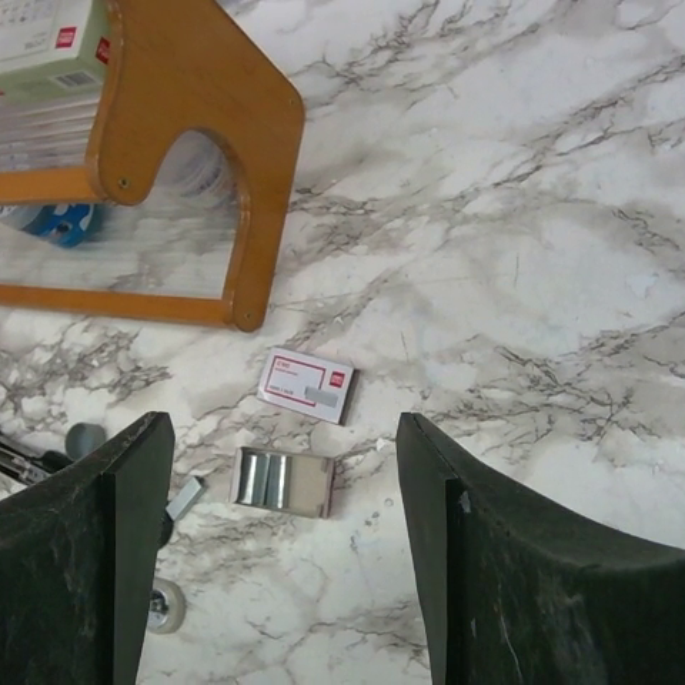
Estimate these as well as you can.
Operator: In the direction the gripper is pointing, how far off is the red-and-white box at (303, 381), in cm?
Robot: 17.3 centimeters.
